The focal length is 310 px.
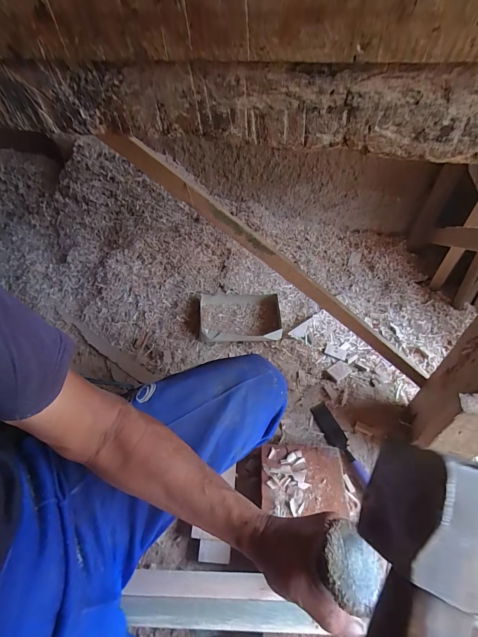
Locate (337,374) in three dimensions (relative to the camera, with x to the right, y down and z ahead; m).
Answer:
(0.239, 0.136, 0.747)

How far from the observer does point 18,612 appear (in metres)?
0.270

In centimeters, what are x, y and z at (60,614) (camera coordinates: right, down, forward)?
(-17.4, 28.8, 29.8)

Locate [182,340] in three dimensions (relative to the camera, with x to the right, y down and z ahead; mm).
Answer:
(-150, 59, 819)

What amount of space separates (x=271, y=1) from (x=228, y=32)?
0.102 feet

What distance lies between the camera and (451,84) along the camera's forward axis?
19.2cm

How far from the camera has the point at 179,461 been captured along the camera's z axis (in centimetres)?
33.8

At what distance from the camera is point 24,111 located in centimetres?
25.9

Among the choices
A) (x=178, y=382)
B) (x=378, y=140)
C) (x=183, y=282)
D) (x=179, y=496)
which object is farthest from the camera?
(x=183, y=282)

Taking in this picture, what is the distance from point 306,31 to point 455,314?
91.5 cm

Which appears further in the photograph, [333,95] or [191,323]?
[191,323]

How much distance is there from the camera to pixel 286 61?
0.197m

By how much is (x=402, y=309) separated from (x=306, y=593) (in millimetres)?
825

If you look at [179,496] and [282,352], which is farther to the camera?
[282,352]

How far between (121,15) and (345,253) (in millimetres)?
924

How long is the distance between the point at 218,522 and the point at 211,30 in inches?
16.07

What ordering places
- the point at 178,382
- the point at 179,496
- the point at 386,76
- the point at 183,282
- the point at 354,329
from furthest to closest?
the point at 183,282 > the point at 354,329 > the point at 178,382 > the point at 179,496 > the point at 386,76

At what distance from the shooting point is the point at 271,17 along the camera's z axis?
0.177m

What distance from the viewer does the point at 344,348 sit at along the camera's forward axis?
0.807 meters

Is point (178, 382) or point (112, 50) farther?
point (178, 382)

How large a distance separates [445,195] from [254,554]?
953 millimetres

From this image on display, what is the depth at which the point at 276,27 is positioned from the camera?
0.180 m

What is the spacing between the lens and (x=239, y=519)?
1.025ft
